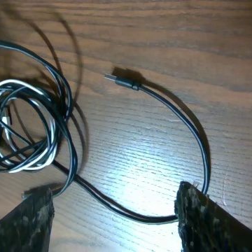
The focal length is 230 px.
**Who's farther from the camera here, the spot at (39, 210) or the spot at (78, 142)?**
The spot at (78, 142).

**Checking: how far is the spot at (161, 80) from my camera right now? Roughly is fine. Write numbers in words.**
Two hundred twelve millimetres.

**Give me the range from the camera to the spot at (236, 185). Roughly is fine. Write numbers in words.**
Two hundred five millimetres.

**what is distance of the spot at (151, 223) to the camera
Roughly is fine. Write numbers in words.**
Two hundred forty-one millimetres.

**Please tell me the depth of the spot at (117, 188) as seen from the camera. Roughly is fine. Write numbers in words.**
Two hundred fifty-one millimetres.

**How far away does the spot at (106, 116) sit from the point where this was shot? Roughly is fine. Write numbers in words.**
Two hundred thirty-nine millimetres.

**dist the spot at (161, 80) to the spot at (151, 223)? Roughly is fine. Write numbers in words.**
One hundred forty-seven millimetres.

